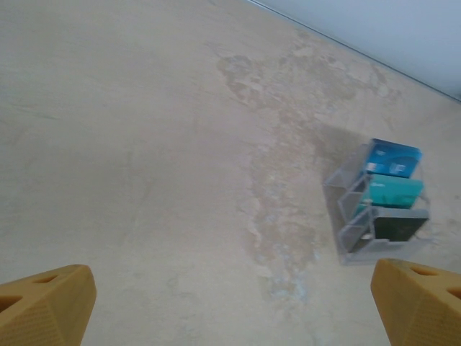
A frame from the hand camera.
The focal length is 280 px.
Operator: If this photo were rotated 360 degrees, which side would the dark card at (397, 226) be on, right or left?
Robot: right
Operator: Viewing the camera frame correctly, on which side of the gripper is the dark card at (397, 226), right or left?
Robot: right
